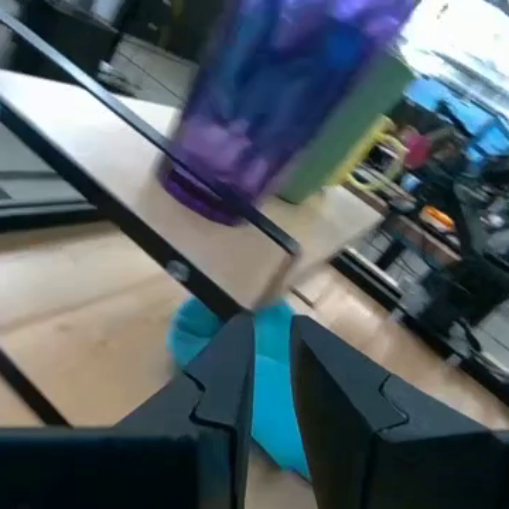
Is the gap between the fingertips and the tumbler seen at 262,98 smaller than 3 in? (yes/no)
no
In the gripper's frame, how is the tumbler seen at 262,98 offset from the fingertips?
0.1 in to the right, then 2.1 in up, then 5.6 in forward
